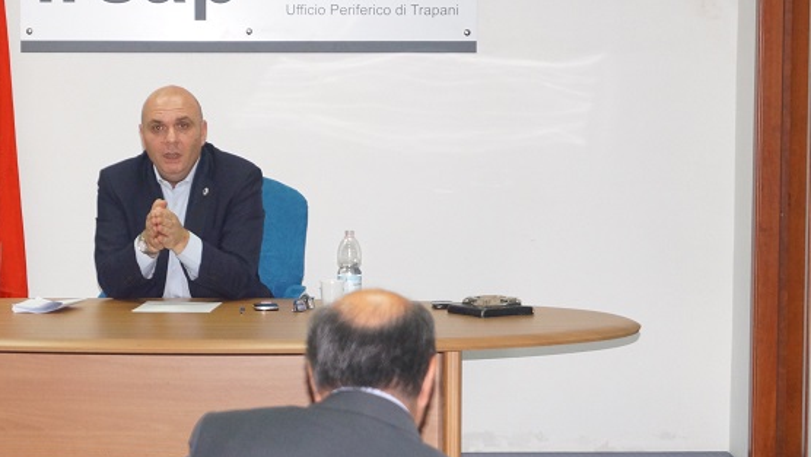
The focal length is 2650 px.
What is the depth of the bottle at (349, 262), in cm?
722.4
